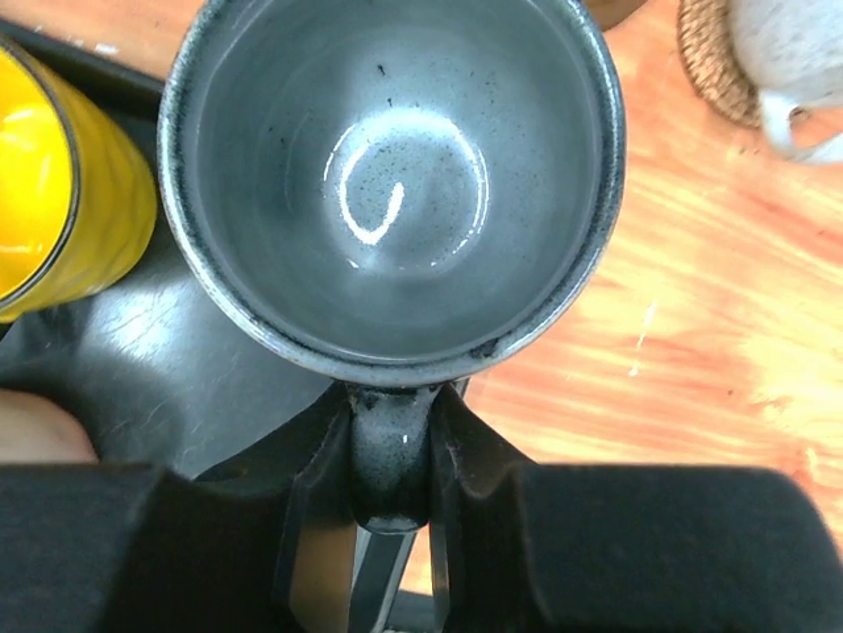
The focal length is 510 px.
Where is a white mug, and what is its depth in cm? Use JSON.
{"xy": [785, 40], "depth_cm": 21.9}
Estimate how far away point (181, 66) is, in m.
0.09
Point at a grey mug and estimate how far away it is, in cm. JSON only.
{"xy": [393, 172], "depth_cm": 13.1}
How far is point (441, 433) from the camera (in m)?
0.10
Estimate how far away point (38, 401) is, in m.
0.21
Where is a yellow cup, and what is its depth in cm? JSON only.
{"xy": [77, 185], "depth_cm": 14.4}
